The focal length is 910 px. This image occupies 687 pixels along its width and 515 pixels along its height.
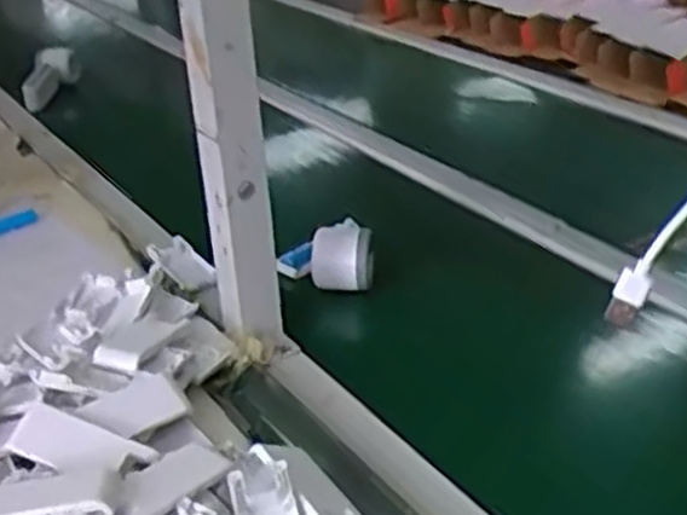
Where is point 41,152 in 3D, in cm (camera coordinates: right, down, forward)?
(-39.7, -13.8, 119.3)

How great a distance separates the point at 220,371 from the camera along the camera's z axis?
2.412ft

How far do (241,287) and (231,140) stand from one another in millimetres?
125

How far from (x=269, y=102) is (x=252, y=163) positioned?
0.78 meters

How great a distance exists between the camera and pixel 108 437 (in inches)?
24.27

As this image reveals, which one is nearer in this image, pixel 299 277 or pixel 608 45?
pixel 299 277

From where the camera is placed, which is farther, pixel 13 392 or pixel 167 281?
pixel 167 281

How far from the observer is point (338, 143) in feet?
5.46

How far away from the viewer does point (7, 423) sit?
0.64m

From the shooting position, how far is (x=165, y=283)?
2.748 feet

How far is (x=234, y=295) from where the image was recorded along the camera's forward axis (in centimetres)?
76.3

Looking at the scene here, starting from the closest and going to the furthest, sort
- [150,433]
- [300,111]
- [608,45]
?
[150,433] → [608,45] → [300,111]

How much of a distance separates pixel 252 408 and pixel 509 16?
1.08 m

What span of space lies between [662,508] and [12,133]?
1.02 m

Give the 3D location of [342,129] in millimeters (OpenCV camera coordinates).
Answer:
(-1, -233, 1662)

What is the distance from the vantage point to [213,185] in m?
0.73

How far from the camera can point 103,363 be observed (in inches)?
27.44

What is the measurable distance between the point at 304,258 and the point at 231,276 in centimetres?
15.7

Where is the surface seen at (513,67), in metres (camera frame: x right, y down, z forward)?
(0.296, -0.332, 1.587)

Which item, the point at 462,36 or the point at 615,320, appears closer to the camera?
the point at 615,320

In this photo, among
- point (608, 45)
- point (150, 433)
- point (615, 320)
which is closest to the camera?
point (615, 320)

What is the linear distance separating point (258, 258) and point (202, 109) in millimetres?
129

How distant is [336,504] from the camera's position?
1.884 feet
